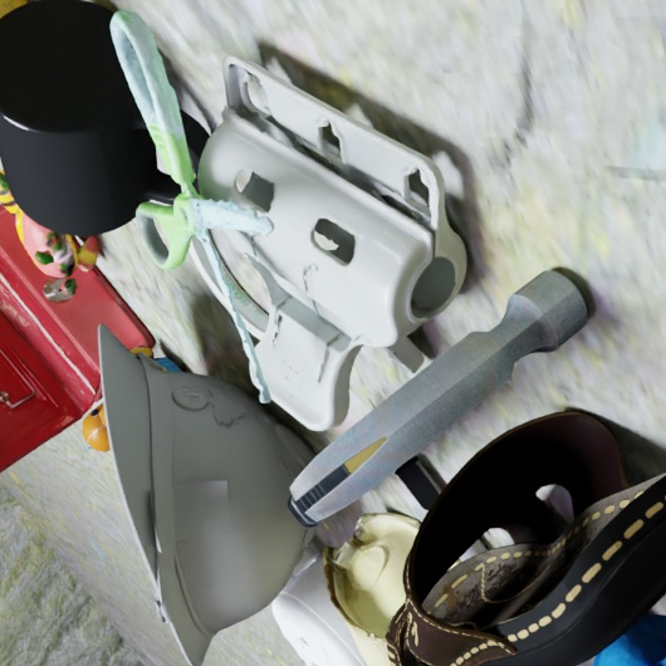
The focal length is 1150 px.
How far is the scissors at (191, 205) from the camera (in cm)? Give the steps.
Opposite edges: (117, 11), (267, 401)
Real size across the line of sight ≈ 17.5 cm
Apparent size = √((267 - 117)² + (401 - 11)²) = 418 px
Distance from the camera = focal length × real size / apparent size = 1150 × 17.5 / 418 = 48.1 cm
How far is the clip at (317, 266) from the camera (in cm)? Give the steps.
Opposite edges: (225, 61), (345, 417)
Real size across the line of sight ≈ 15.7 cm
Apparent size = √((345 - 225)² + (417 - 61)²) = 376 px
Distance from the camera = focal length × real size / apparent size = 1150 × 15.7 / 376 = 48.0 cm
